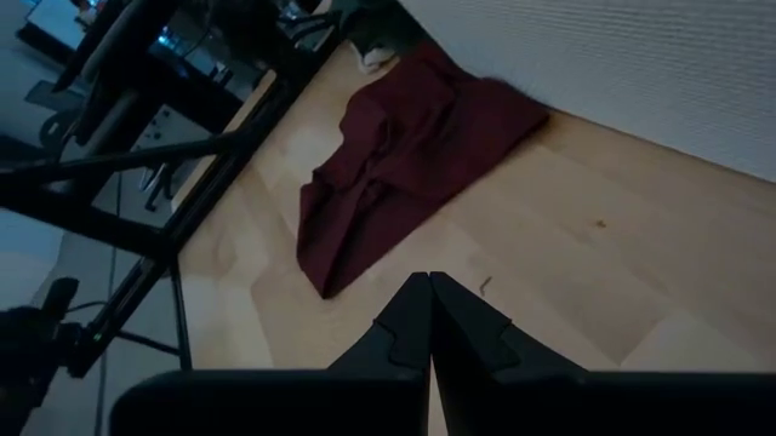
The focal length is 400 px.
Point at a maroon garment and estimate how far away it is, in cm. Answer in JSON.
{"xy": [434, 122], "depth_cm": 34.9}
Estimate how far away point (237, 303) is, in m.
0.469
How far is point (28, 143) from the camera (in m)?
3.757
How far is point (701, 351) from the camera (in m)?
0.186
